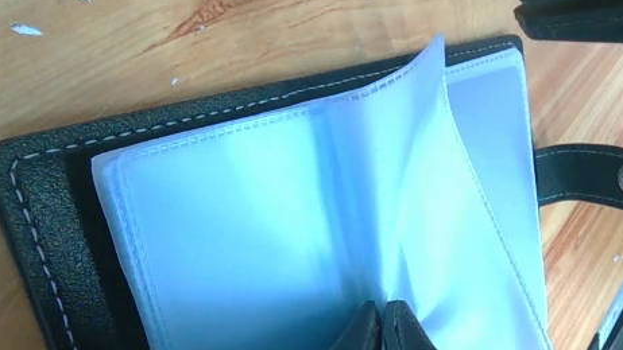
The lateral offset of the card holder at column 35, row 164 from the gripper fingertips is 5.2 cm to the left.
